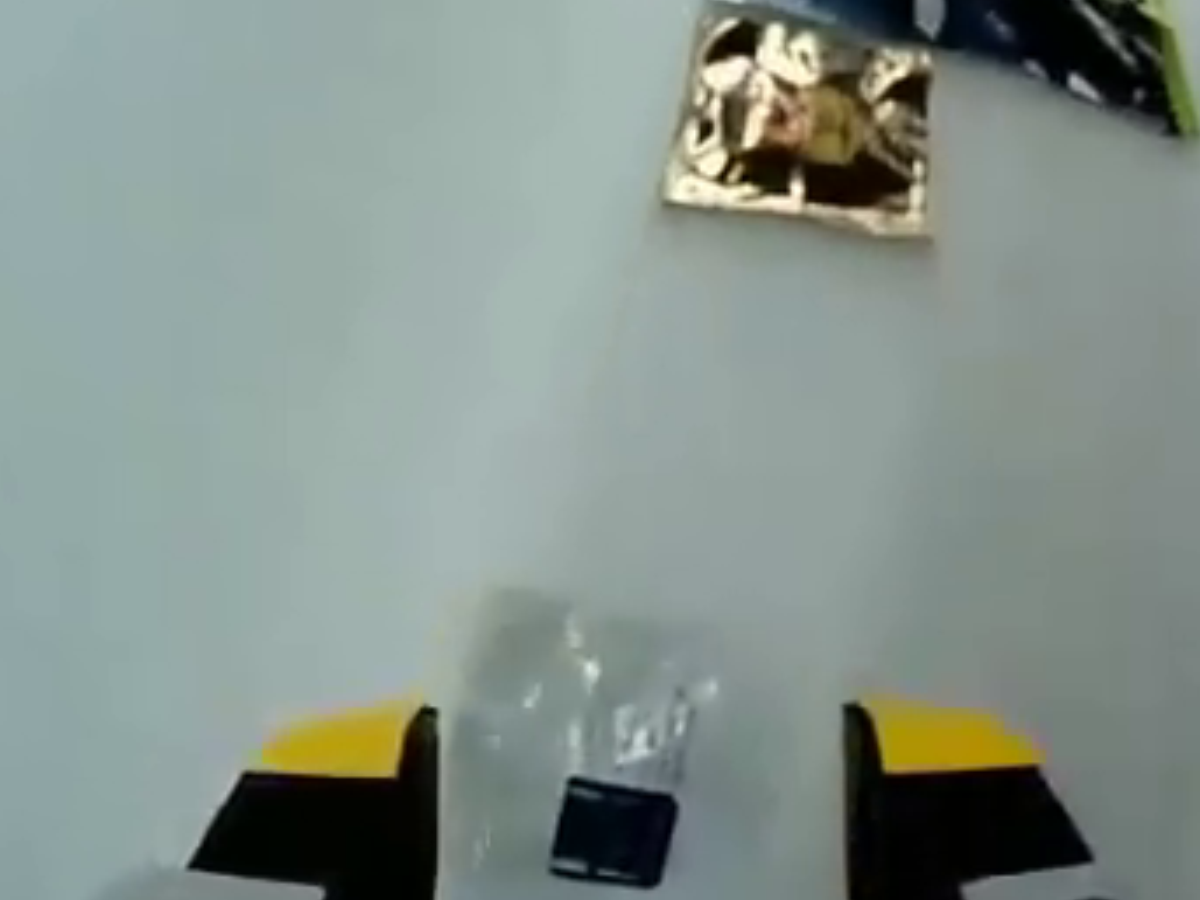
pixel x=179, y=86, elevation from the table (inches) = 0.0
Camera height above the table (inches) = 5.7
